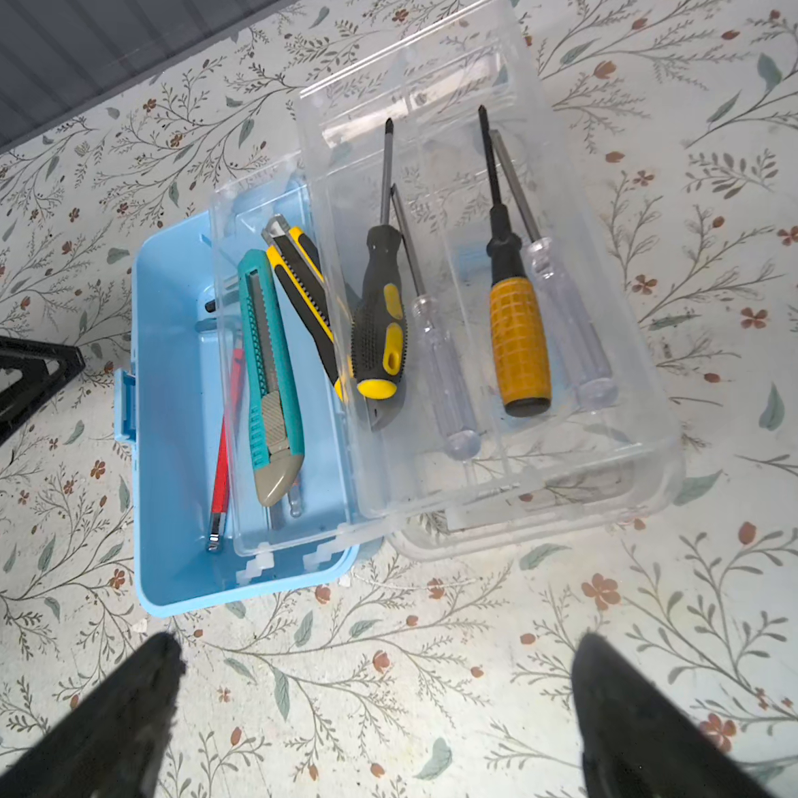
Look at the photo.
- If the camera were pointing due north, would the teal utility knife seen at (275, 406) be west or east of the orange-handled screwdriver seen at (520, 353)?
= west
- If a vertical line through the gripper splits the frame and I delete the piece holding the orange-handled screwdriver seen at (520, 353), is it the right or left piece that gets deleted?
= right
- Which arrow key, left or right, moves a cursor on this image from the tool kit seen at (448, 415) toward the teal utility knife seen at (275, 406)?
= left
